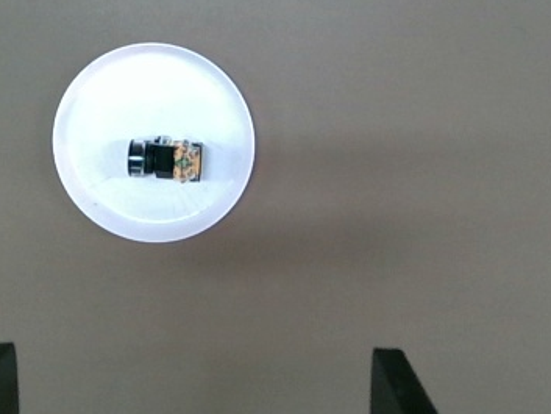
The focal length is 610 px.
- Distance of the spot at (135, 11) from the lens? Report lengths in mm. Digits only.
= 529
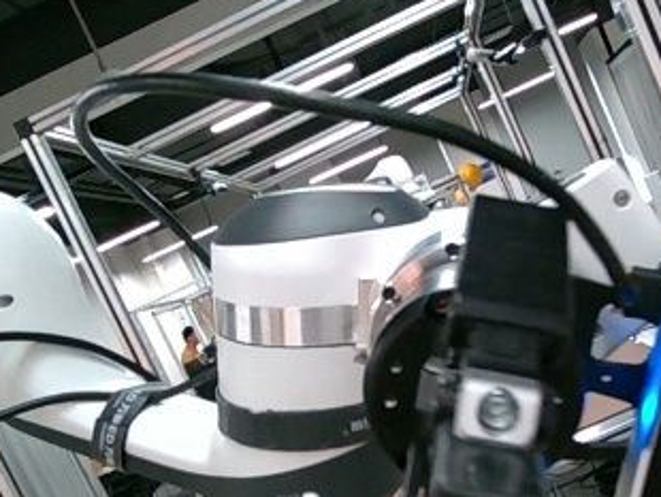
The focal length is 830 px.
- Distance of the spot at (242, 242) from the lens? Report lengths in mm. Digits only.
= 349
